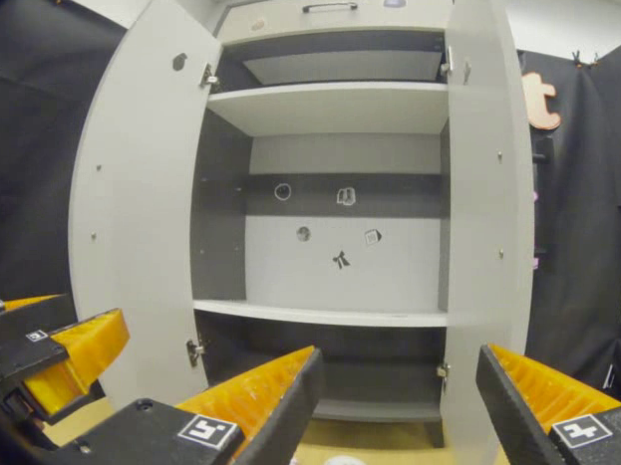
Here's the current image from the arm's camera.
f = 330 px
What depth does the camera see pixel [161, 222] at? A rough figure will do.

50 cm.

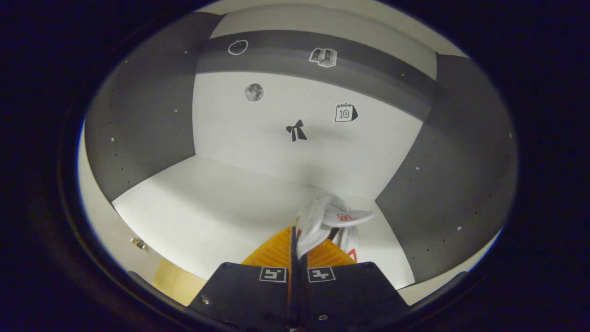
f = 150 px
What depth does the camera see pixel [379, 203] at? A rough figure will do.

31 cm.

